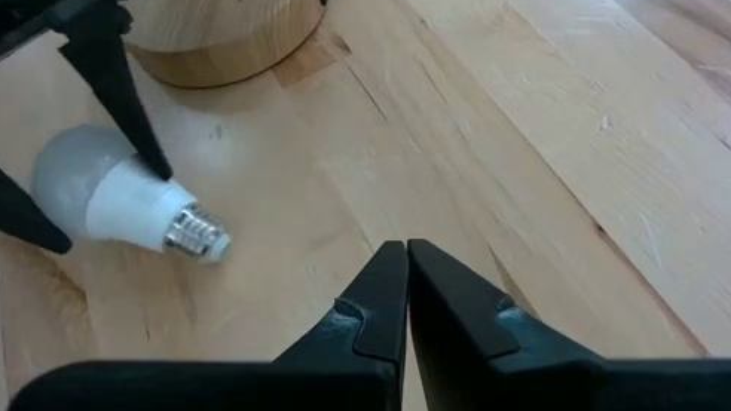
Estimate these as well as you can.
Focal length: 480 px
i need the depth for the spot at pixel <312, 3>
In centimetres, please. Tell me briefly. Close to 28.0cm.
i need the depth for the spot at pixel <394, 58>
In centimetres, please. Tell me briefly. Close to 27.4cm.
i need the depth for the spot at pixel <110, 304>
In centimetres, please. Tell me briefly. Close to 24.7cm.
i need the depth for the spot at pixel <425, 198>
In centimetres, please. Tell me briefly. Close to 23.6cm.
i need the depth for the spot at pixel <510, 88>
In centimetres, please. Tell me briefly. Close to 25.2cm.
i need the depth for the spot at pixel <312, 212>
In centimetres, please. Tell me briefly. Close to 24.5cm.
